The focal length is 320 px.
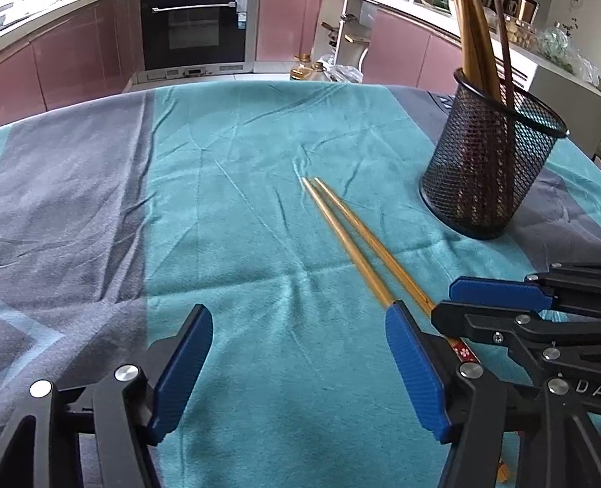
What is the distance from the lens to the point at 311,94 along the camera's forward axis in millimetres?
294

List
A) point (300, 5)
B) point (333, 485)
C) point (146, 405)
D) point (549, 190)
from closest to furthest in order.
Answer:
point (146, 405)
point (333, 485)
point (549, 190)
point (300, 5)

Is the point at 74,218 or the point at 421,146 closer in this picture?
the point at 74,218

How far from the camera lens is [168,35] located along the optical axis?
169.9 cm

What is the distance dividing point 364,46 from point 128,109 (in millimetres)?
1475

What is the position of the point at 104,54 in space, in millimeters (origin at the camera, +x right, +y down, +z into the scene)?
(-1018, -963, 1215)

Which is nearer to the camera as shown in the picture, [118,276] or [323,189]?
[118,276]

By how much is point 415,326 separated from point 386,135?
0.22m

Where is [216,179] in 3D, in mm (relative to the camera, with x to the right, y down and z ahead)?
(-56, -43, 207)

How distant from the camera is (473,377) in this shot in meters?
0.07

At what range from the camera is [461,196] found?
19.1 cm

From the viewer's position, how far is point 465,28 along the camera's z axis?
15.9cm

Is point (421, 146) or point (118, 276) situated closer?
point (118, 276)

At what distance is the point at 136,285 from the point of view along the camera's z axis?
0.15 meters

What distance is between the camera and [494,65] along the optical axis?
170 mm

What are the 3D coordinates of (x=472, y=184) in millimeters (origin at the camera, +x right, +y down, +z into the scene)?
(110, -37, 183)

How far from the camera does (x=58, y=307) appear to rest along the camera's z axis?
0.13 metres

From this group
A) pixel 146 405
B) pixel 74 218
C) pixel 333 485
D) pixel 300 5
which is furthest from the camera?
pixel 300 5

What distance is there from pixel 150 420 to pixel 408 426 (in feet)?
0.35

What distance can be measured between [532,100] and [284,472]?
10.70 inches

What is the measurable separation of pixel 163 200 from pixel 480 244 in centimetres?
21.2

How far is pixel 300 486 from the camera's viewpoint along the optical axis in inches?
3.88

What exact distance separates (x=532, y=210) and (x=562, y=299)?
0.14 m
